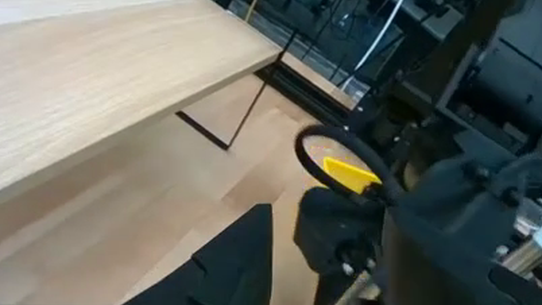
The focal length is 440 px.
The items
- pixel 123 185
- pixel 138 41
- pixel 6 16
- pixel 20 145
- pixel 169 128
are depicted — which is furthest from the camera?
pixel 169 128

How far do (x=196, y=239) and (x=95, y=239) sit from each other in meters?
0.095

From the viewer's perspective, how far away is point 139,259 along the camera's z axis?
38.3 cm

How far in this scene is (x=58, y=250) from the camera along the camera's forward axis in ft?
1.162

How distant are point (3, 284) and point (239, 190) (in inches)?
10.31

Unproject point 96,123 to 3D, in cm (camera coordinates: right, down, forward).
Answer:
(-10.3, -1.7, 26.0)

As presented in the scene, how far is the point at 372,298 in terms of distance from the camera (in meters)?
0.307

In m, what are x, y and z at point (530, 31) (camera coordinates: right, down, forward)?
(0.168, -0.078, 0.275)

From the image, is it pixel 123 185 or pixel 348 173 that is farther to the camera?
pixel 348 173

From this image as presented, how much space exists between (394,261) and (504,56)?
232 millimetres

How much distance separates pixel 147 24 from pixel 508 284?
37.8 centimetres

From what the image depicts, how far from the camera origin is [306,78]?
0.809 metres

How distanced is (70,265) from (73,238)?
0.087ft

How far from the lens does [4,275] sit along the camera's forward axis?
0.320 m

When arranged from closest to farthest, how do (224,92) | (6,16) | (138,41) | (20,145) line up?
1. (20,145)
2. (6,16)
3. (138,41)
4. (224,92)

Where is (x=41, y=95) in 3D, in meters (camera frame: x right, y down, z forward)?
(-0.133, -0.033, 0.256)

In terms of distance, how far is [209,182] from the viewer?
19.94 inches

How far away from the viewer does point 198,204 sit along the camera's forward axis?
47.1 centimetres

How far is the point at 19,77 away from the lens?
25.8 cm

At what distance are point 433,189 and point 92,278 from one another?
269 mm

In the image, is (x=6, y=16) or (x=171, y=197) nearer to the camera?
(x=6, y=16)

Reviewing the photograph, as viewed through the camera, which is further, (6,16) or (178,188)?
(178,188)

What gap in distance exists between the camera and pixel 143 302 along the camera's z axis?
6.1cm
